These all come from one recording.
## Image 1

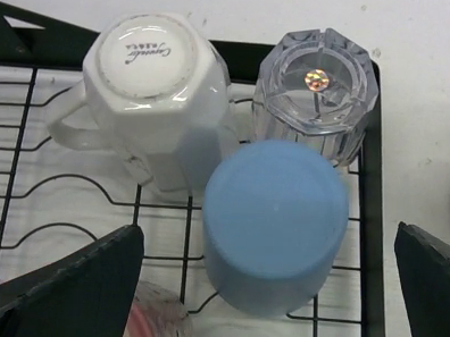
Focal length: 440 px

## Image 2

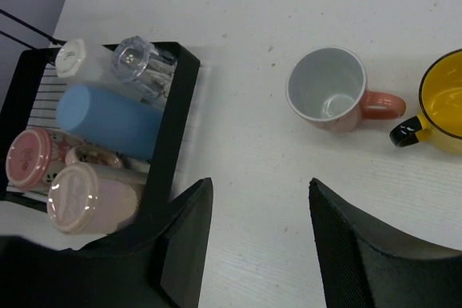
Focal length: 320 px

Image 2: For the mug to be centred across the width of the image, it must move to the left.
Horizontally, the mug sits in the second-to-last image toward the left.
